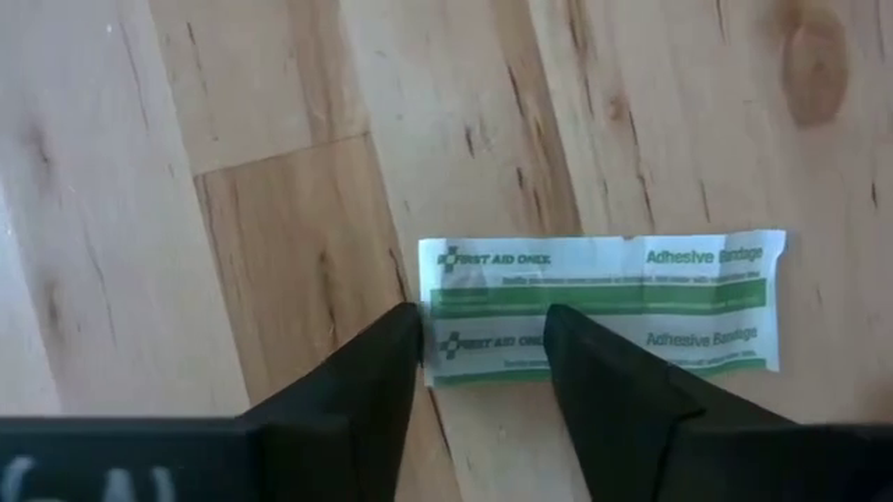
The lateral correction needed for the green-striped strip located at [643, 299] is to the right.
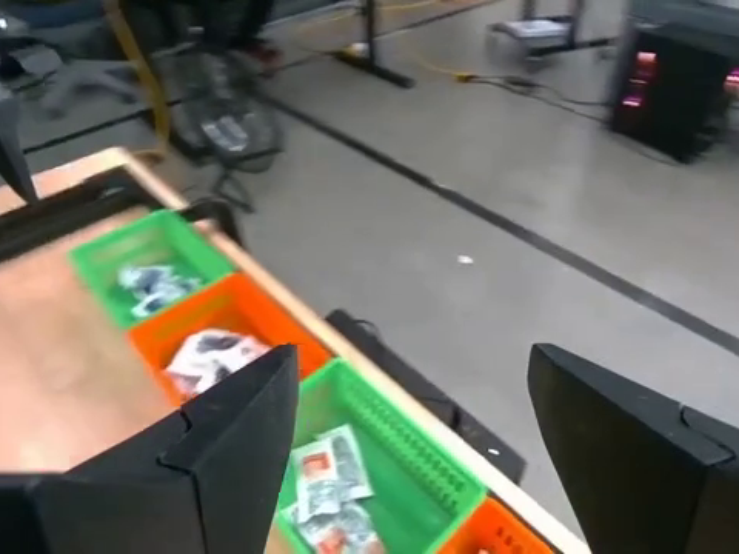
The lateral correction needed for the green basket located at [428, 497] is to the right.
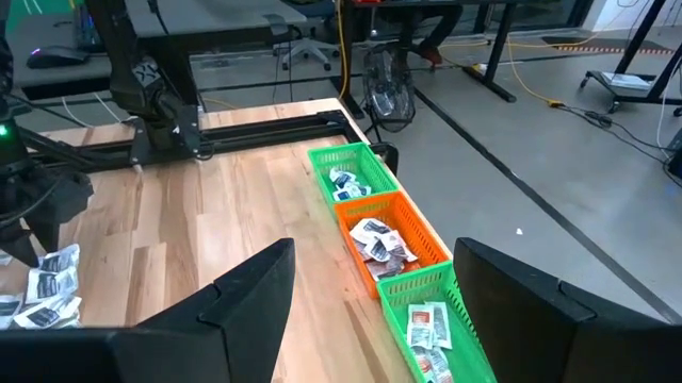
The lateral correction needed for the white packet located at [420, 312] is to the right.
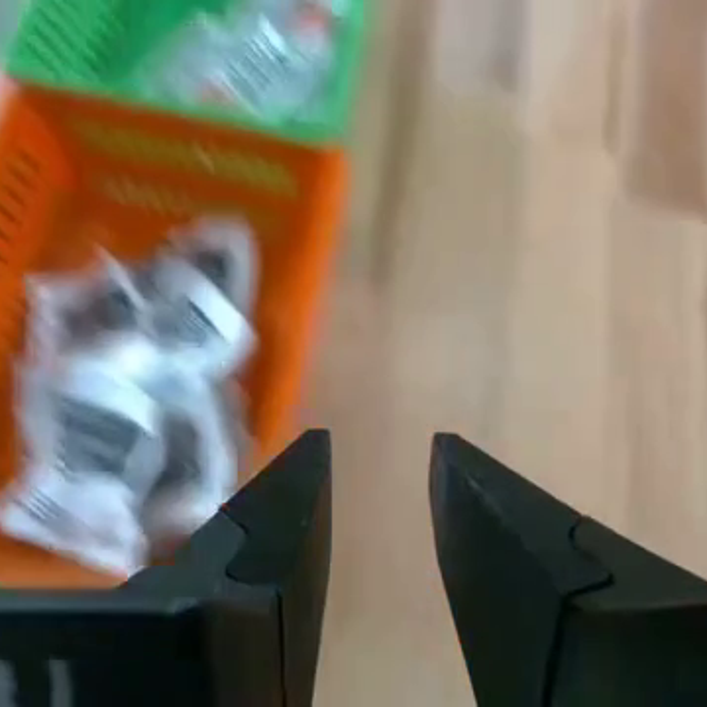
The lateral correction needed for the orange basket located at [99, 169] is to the left.
